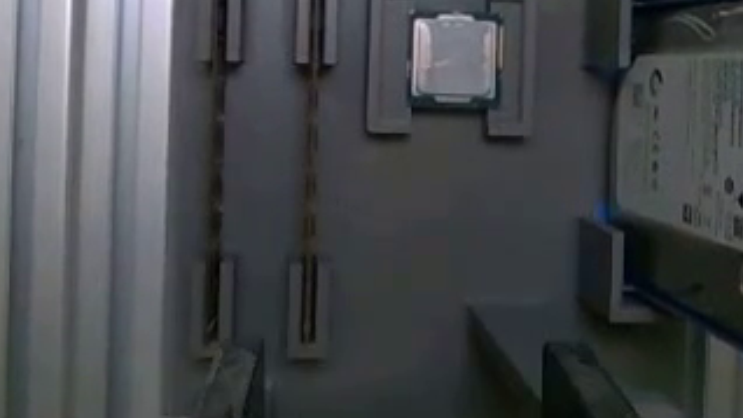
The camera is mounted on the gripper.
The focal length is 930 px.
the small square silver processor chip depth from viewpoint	35 centimetres
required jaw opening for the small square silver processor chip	3 centimetres
